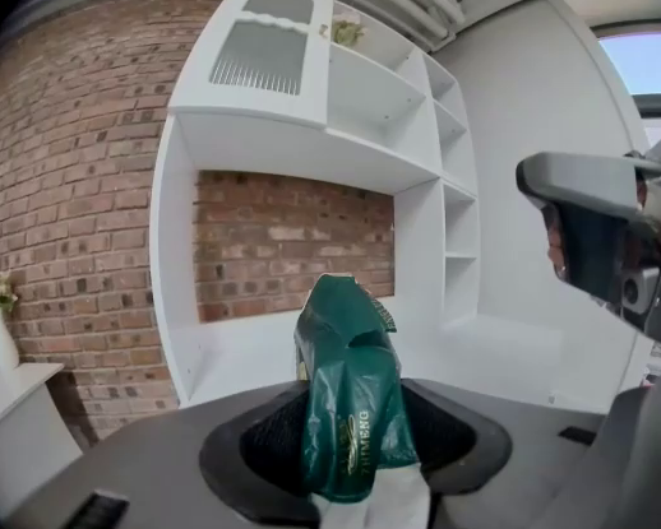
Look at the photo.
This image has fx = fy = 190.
Is the camera more than 0.6m away from the spot at column 200, row 142? Answer in JSON.
=> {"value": false}
Is the spot at column 303, row 237 more than 0.5m from where the picture was taken? Answer in JSON.
=> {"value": true}
How far away from the viewer does the spot at column 434, row 390 sit in meters? Answer in JSON.
=> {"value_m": 0.076}
Distance of the pack at column 349, row 395 from the lens in meters? Answer in JSON.
=> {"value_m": 0.079}
